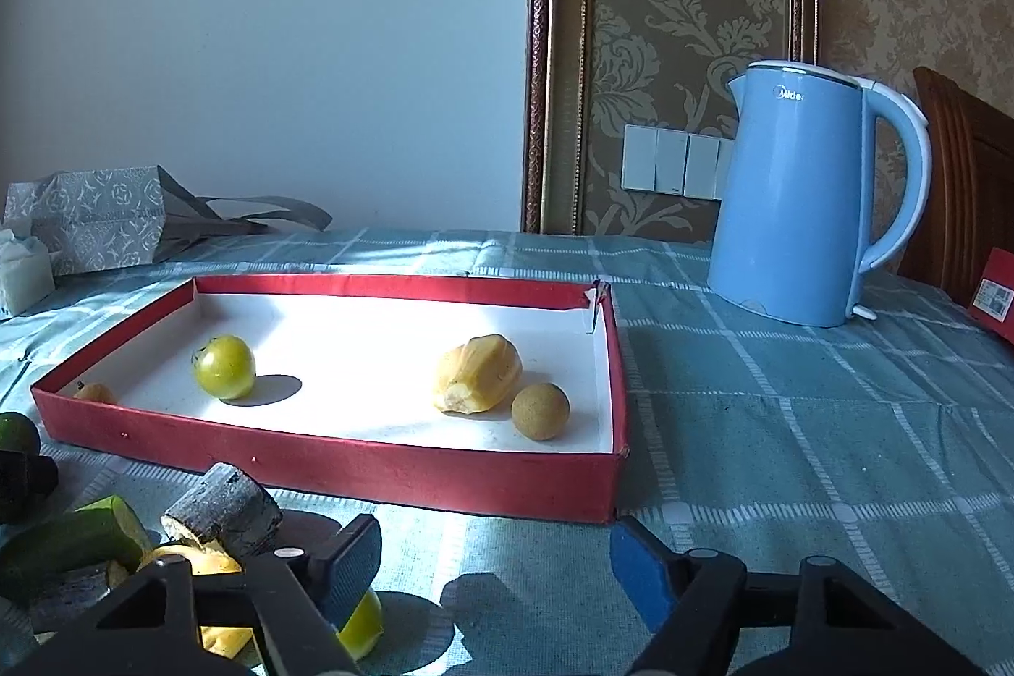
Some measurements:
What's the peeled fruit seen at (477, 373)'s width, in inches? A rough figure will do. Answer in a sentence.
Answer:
A grasp on the peeled fruit seen at (477, 373) requires a jaw opening of about 2 in.
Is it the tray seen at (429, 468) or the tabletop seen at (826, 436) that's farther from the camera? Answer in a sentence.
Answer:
Of the tray seen at (429, 468) and the tabletop seen at (826, 436), the one with the larger depth is the tabletop.
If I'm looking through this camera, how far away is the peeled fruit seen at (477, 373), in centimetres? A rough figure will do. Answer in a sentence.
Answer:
From the viewpoint of this photo, the peeled fruit seen at (477, 373) is 27 cm away.
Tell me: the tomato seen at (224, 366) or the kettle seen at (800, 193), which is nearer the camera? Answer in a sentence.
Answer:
Of the kettle seen at (800, 193) and the tomato seen at (224, 366), the one nearer the lens is the tomato.
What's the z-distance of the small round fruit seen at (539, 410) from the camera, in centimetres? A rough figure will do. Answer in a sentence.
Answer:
Seen from the camera, the small round fruit seen at (539, 410) lies at a depth of 25 cm.
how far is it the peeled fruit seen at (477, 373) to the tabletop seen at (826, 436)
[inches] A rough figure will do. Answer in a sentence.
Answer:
The estimated distance from the tabletop seen at (826, 436) to the peeled fruit seen at (477, 373) is 8 in.
